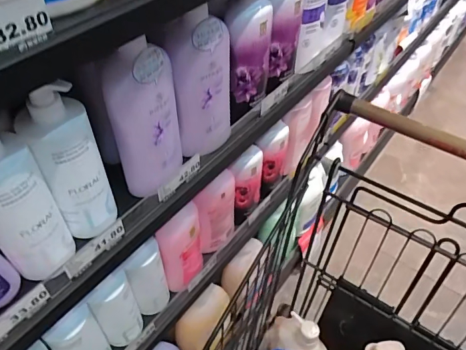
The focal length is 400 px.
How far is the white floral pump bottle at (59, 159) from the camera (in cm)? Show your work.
Opposite edges: (34, 90), (109, 227)
Real size ≈ 18.8 cm
Size in pixels = √((109 − 34)² + (227 − 90)²) = 156 px
Distance from the camera = focal length × real size / size in pixels = 400 × 18.8 / 156 = 48.2 cm
